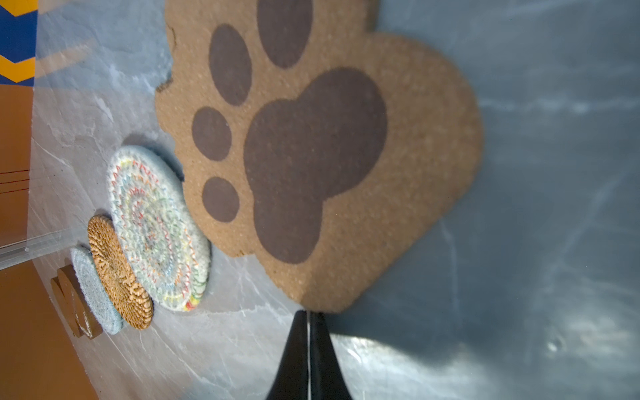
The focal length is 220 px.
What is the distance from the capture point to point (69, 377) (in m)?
0.557

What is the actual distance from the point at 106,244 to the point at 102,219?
25 millimetres

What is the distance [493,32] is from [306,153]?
5.1 cm

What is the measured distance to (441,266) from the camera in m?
0.065

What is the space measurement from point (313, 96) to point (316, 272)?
5.7cm

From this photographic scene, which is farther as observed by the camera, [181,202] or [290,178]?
[181,202]

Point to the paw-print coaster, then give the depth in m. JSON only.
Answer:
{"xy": [312, 156], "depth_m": 0.071}

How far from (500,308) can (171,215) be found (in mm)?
146

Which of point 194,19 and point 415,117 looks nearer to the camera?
point 415,117

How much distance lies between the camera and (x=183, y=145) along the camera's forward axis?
0.104 metres

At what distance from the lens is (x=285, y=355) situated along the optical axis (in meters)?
0.069

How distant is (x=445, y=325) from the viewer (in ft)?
0.226

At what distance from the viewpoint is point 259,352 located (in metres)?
0.126

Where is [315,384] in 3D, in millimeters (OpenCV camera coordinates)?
(1, 49, 61)

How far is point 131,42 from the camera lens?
0.117m

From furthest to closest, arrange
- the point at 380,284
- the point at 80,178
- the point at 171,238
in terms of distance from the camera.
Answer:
1. the point at 80,178
2. the point at 171,238
3. the point at 380,284

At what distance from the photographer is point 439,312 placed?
2.70 inches

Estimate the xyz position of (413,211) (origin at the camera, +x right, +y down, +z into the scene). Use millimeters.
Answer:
(27, 5, 61)
